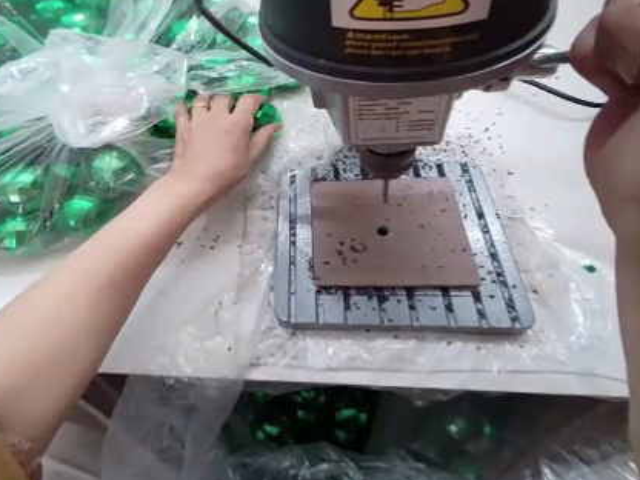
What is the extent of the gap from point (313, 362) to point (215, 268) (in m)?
0.119

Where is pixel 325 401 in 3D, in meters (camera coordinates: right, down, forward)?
(-0.001, 0.259, 0.730)

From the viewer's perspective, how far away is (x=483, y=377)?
379mm

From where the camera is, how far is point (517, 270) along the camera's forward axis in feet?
1.268

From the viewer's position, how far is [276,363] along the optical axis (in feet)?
1.261

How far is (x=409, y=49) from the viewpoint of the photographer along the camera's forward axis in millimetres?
121

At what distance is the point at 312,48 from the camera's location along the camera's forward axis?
0.130 metres

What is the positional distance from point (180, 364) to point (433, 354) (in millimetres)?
177

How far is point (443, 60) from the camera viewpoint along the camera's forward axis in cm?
12.6

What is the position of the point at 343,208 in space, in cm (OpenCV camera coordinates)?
(1.9, -3.5, 40.4)

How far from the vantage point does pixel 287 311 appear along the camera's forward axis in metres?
0.380

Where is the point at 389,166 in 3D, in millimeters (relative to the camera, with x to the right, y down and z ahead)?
(37, -52, 262)

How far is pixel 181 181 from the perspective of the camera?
359mm

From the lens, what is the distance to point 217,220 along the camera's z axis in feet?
1.466
